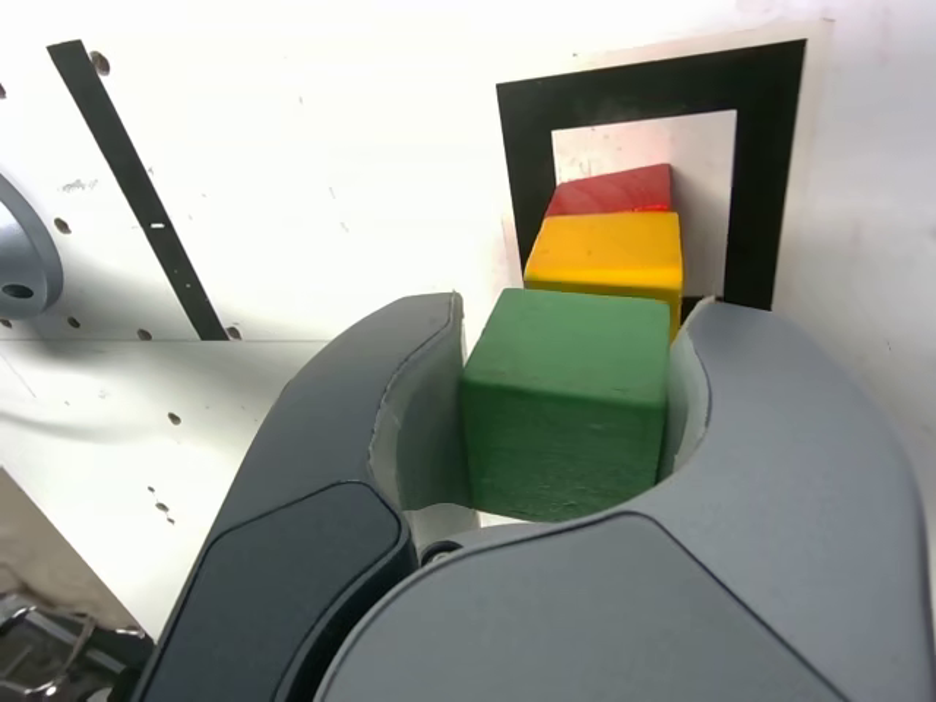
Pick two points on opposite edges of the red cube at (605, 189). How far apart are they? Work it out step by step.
Real span ≈ 4.0 cm
Endpoints: (555, 192), (672, 187)
Apparent span = √((672 − 555)² + (192 − 187)²) = 117 px
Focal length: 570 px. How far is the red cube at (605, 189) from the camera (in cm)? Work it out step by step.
Depth = focal length × real span / apparent span = 570 × 4.0 / 117 = 19.5 cm
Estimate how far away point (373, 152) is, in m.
0.229
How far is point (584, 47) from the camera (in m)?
0.188
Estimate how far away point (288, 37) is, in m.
0.211
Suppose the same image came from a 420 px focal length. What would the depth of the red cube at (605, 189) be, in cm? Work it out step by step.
Depth = focal length × real span / apparent span = 420 × 4.0 / 117 = 14.4 cm
